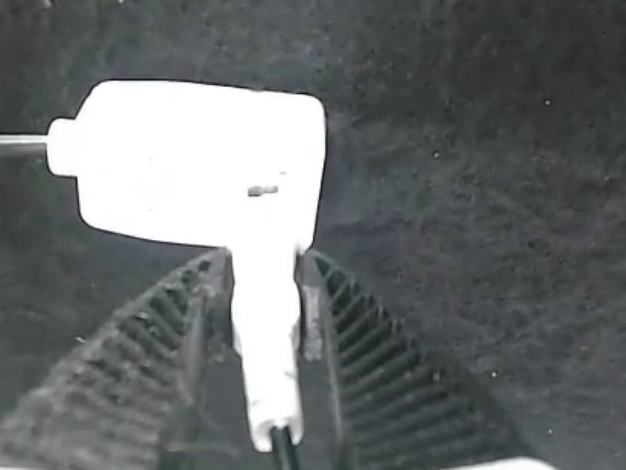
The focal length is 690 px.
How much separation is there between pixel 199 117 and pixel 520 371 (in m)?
0.119

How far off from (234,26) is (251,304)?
54 millimetres

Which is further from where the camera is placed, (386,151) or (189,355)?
(386,151)

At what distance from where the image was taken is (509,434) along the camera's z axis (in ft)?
0.294

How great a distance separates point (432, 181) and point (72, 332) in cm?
10.6

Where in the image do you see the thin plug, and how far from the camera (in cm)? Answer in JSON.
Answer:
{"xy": [265, 368], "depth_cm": 12.0}

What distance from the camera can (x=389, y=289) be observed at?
177 millimetres

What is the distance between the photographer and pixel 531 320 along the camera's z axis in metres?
0.184

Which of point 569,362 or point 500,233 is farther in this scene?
point 569,362

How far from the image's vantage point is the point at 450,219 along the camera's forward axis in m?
0.162

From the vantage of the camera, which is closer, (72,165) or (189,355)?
(189,355)

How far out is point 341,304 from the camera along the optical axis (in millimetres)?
118

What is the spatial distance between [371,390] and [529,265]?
0.088m

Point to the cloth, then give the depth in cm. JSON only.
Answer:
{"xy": [587, 47], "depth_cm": 13.4}

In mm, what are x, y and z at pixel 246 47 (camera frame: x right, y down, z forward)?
(-13, -37, 135)

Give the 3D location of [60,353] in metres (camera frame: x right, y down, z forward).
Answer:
(-0.070, 0.033, 0.196)

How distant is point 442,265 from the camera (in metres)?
0.172

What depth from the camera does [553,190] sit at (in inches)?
6.15

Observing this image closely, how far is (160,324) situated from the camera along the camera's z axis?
110 mm
